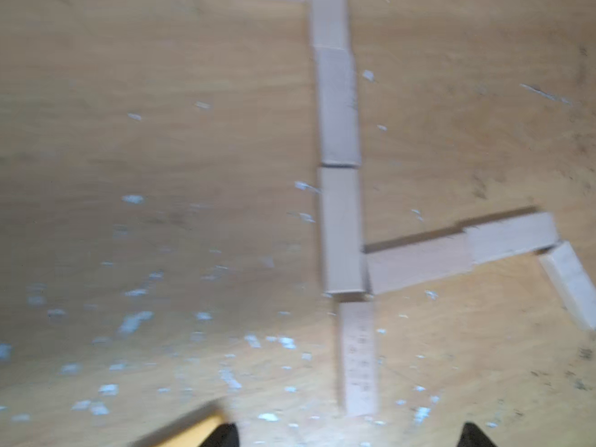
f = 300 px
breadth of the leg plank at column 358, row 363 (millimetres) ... 27
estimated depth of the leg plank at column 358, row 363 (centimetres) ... 22
